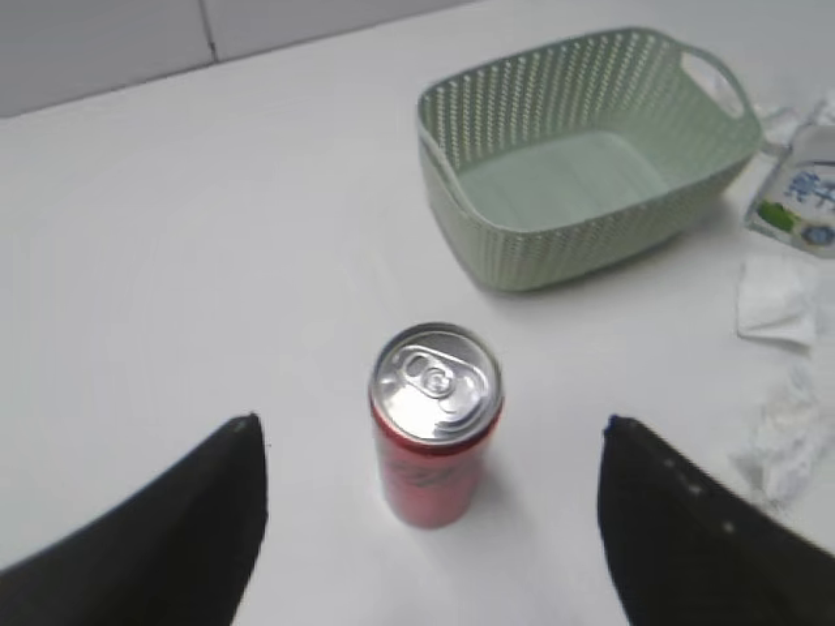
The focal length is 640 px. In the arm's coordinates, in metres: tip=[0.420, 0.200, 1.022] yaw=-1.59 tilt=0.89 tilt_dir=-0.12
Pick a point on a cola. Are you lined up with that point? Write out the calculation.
Cola: at (435, 429)
Where the gripper would land if lowered straight down: (361, 599)
Error right in the image ≈ 0.016 m
Error up in the image ≈ 0.042 m
Image right, in the arm's axes = (cos(yaw), sin(yaw)) = (cos(-1.59), sin(-1.59)) = (-0.019, -1.000)
Image up, in the arm's axes = (-sin(yaw), cos(yaw)) = (1.000, -0.019)
Move = error right × image right + error up × image up = 0.016 × (-0.019, -1.000) + 0.042 × (1.000, -0.019) = (0.042, -0.017) m
Goal = tip + move = (0.420, 0.200) + (0.042, -0.017) = (0.462, 0.183) m
Length of the move = √(0.042² + (-0.017)²) = 0.045 m
Lined up (within 0.02 m)? 0.045 ≥ 0.02, so no
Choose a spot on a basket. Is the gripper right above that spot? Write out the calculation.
Basket: at (574, 243)
Where the gripper would land if lowered straight down: (361, 599)
Error right in the image ≈ 0.119 m
Error up in the image ≈ 0.201 m
Image right, in the arm's axes = (cos(yaw), sin(yaw)) = (cos(-1.59), sin(-1.59)) = (-0.019, -1.000)
Image up, in the arm's axes = (-sin(yaw), cos(yaw)) = (1.000, -0.019)
Move = error right × image right + error up × image up = 0.119 × (-0.019, -1.000) + 0.201 × (1.000, -0.019) = (0.199, -0.123) m
Goal = tip + move = (0.420, 0.200) + (0.199, -0.123) = (0.619, 0.077) m
Length of the move = √(0.199² + (-0.123)²) = 0.234 m
Lined up (within 0.02 m)? 0.234 ≥ 0.02, so no
